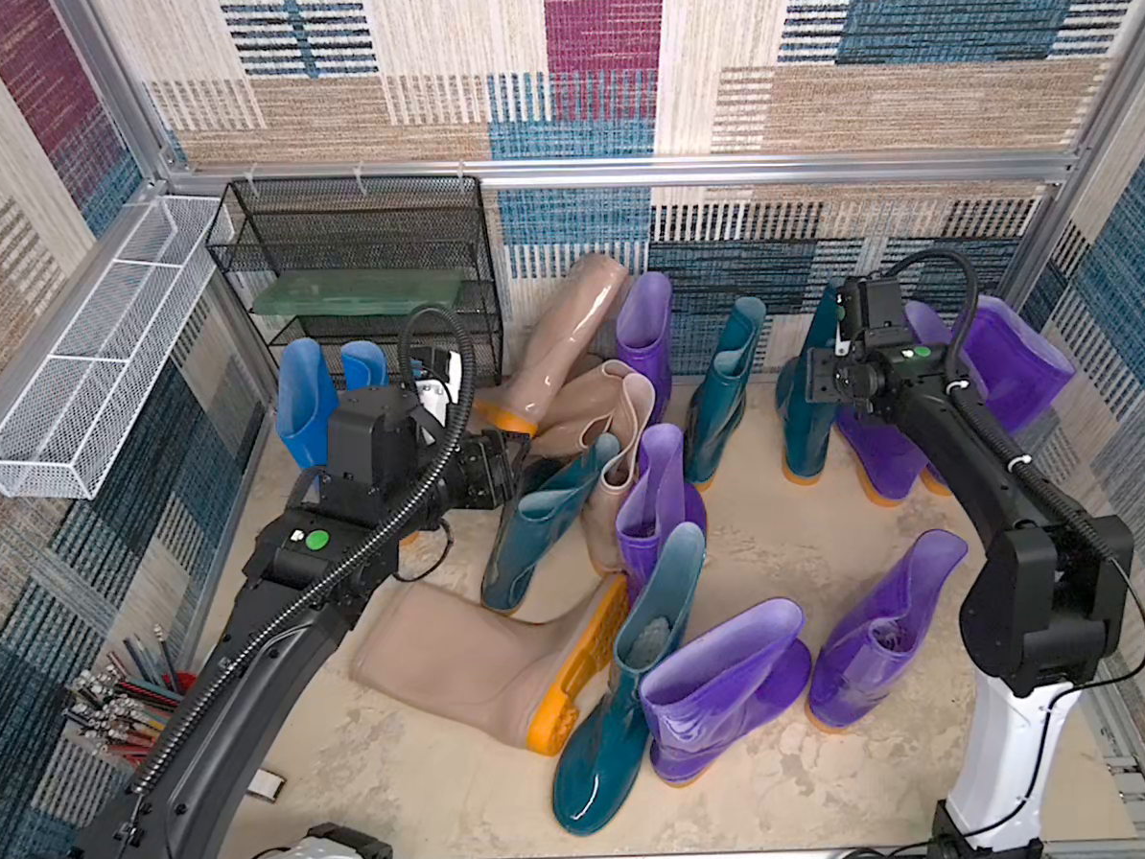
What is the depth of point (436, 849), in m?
0.791
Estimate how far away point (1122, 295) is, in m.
0.911
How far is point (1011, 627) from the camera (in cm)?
53.1
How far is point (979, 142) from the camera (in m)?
0.956
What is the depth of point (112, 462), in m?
0.699
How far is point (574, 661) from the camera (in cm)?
85.6
